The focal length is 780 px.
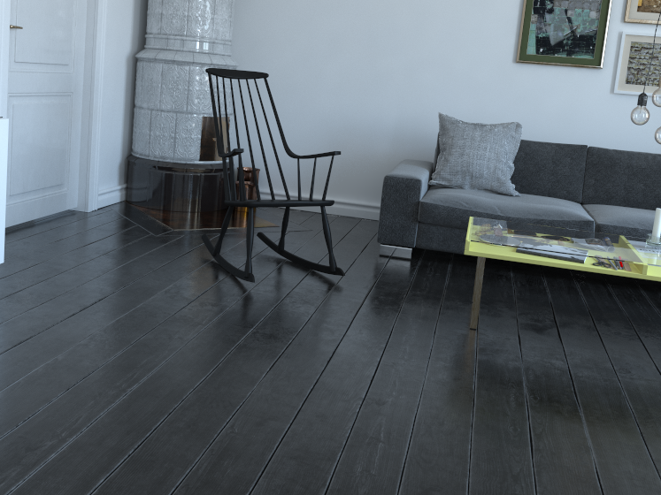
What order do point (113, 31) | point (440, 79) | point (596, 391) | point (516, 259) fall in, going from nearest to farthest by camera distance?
point (596, 391) → point (516, 259) → point (113, 31) → point (440, 79)

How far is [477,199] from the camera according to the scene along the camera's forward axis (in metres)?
4.55

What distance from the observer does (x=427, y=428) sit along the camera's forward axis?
7.94 feet

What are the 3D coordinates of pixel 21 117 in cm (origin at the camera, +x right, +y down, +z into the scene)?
(-172, -73, 424)

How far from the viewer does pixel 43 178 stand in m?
4.56

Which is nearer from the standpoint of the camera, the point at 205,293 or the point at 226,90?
the point at 205,293

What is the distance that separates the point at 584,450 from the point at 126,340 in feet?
5.20

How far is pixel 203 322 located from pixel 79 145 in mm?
2286

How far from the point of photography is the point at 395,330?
3.30 metres

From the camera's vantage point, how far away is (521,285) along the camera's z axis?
4.26 meters

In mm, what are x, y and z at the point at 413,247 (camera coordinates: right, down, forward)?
(515, -1, 4887)

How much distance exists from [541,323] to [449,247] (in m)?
1.00

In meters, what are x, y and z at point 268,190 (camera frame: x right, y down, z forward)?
(-0.47, -0.43, 5.84)

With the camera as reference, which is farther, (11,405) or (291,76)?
(291,76)

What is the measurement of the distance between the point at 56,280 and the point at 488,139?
2731 mm

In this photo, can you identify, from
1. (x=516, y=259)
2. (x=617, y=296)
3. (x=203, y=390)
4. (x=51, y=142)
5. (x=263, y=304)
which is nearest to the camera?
(x=203, y=390)

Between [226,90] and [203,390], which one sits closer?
[203,390]

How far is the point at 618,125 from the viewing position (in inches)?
207

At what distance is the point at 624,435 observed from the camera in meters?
2.53

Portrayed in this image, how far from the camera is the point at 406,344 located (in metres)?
3.14

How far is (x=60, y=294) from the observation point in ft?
10.8

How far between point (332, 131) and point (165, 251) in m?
1.93

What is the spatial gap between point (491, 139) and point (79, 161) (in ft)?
8.62
